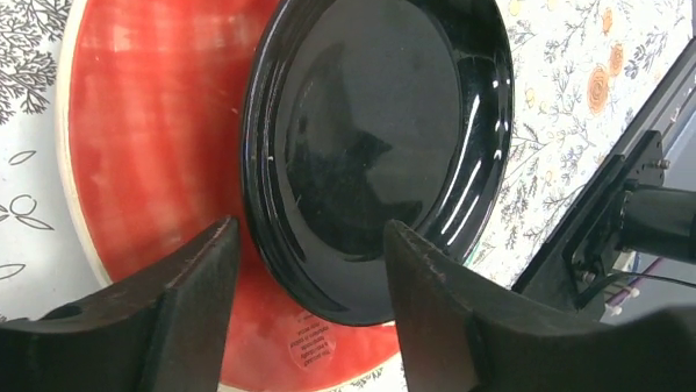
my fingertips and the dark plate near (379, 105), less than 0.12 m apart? Yes.
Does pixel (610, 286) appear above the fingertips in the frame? No.
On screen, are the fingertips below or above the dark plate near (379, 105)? Below.
